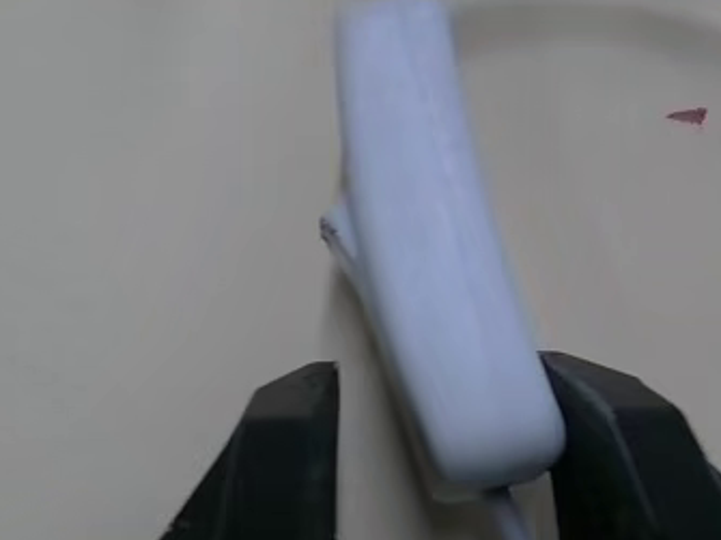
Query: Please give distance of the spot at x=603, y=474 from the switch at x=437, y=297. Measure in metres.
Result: Somewhere around 0.024m.
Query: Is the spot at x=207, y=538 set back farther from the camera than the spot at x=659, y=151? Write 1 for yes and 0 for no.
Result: 0
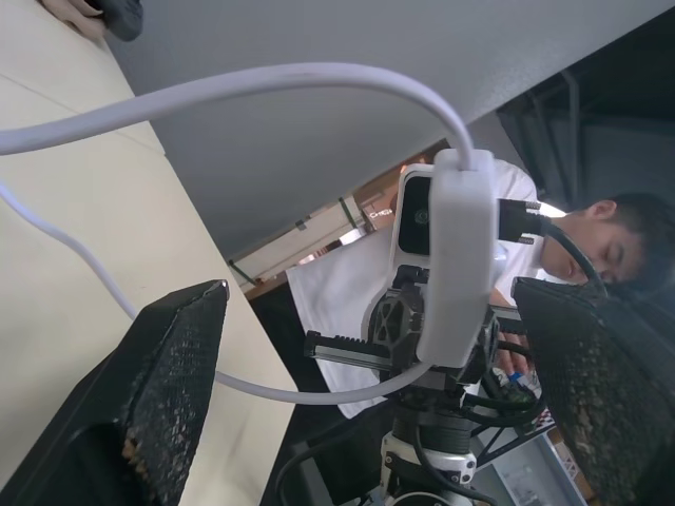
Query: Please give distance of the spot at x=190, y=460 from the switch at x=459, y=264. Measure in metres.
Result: Somewhere around 0.066m.
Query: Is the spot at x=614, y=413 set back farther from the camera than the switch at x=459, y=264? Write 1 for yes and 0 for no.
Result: 0
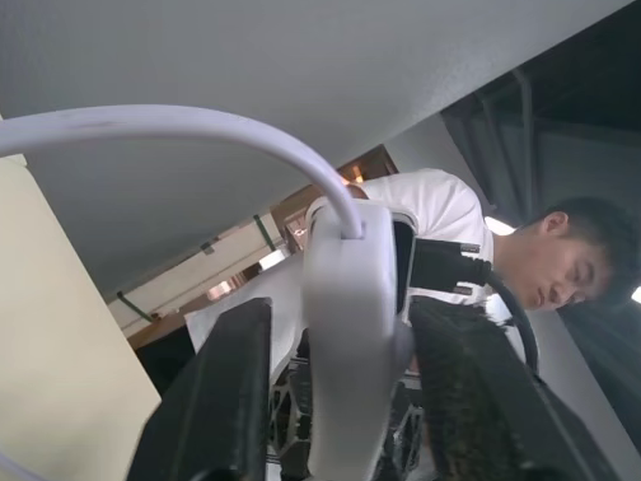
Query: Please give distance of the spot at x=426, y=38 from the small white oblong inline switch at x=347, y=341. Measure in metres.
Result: Somewhere around 0.988m.
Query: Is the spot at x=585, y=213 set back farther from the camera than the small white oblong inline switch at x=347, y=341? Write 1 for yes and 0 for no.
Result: 1
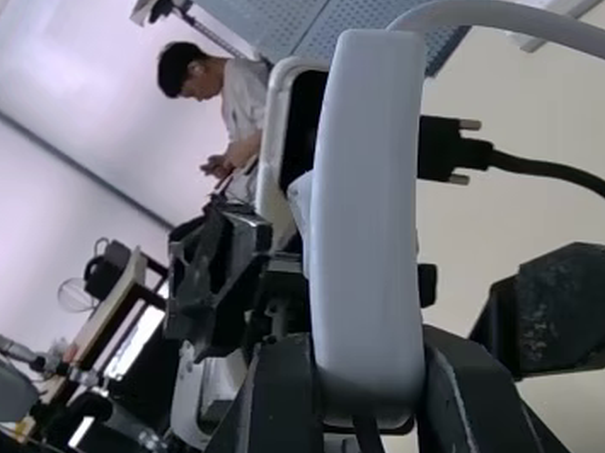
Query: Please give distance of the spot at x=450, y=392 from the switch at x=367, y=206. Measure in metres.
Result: Somewhere around 0.029m.
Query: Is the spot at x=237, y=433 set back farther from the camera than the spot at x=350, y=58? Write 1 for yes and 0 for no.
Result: 0
